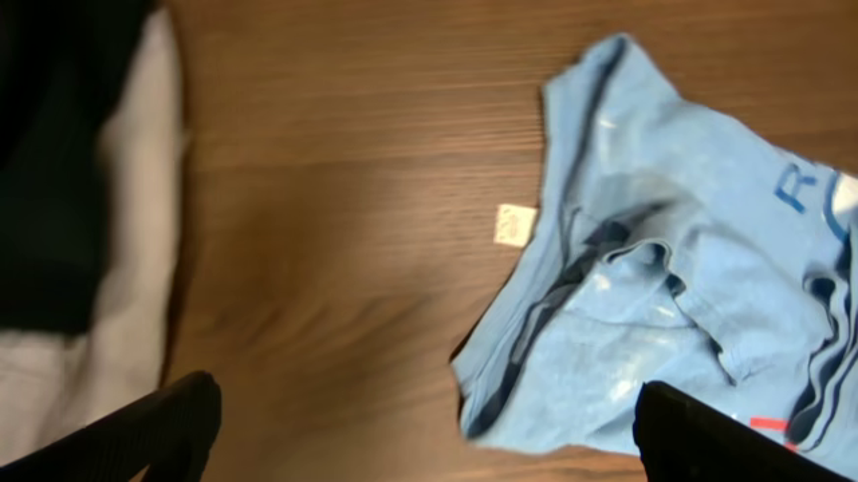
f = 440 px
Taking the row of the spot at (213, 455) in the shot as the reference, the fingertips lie above it.
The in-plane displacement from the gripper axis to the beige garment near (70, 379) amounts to 16 centimetres left and 7 centimetres down.
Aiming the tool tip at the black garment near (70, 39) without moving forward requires 15 centimetres left and 7 centimetres up.
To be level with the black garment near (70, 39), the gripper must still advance 13 centimetres.
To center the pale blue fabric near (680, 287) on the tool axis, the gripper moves 15 centimetres right and 7 centimetres down.
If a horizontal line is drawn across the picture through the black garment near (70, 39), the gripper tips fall below it.
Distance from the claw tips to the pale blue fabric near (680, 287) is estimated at 23 centimetres.
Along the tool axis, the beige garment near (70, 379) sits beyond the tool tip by 7 centimetres.
